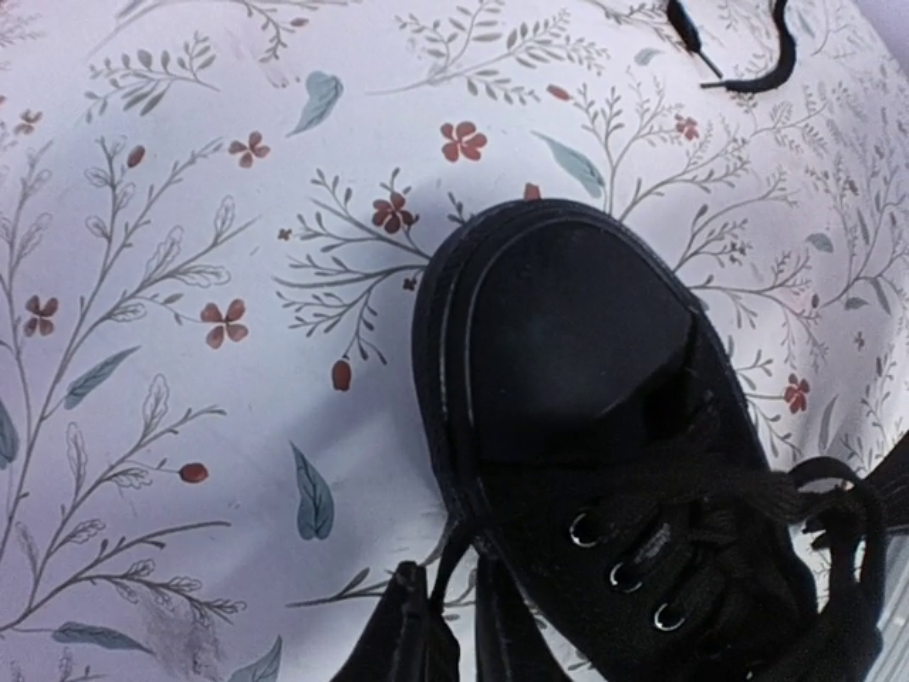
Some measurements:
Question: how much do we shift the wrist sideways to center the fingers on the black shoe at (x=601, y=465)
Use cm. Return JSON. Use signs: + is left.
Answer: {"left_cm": -3}

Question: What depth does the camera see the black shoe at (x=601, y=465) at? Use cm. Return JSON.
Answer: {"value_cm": 9}

